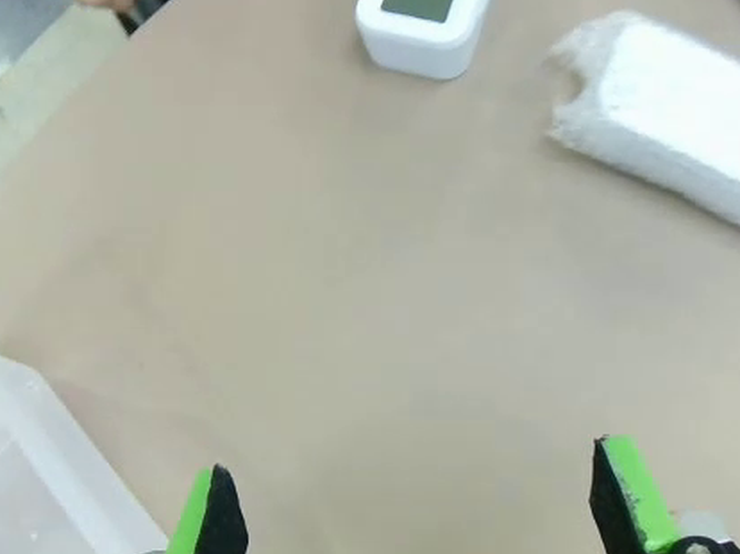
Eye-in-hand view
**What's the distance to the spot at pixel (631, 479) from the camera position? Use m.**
0.120 m.

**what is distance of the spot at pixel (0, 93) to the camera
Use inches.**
60.1 in.

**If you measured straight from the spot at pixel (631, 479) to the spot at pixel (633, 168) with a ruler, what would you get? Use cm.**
27.4 cm.

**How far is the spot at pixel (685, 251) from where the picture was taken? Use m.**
0.358 m.

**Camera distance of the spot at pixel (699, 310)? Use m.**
0.351 m.

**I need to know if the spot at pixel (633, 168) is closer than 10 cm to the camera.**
No.

